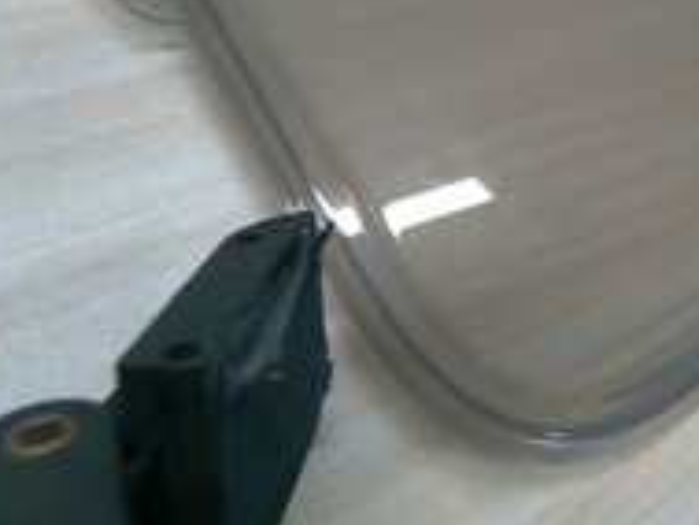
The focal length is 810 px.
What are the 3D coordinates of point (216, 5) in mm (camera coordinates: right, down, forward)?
(-23, -46, 147)

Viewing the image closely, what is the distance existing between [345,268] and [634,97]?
3.09 inches

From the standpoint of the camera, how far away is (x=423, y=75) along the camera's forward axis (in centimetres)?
15.3

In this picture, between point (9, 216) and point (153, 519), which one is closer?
point (153, 519)

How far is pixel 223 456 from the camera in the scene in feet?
0.230

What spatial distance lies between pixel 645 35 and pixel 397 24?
6.1 centimetres

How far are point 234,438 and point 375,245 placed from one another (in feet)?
0.226

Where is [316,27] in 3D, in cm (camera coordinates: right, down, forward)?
(-0.6, -4.4, 15.1)

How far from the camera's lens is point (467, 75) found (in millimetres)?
156

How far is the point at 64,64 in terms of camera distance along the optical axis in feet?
0.447

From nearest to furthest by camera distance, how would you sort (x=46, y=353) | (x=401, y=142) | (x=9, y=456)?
(x=9, y=456) < (x=46, y=353) < (x=401, y=142)

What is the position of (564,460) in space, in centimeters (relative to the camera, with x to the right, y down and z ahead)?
(3.6, 3.3, 13.1)

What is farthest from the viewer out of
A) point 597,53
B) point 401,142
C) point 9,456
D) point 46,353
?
point 597,53

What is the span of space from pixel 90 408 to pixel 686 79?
5.92 inches

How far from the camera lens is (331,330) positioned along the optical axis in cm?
13.0

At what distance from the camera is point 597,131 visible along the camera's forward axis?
16.0 cm

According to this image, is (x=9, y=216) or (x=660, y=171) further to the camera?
(x=660, y=171)

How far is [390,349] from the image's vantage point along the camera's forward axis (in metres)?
0.131

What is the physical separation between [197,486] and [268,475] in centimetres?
1.2

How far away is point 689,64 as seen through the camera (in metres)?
0.175

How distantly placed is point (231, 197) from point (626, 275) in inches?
2.91

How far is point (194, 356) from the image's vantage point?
0.069 meters

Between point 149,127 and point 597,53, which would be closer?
point 149,127
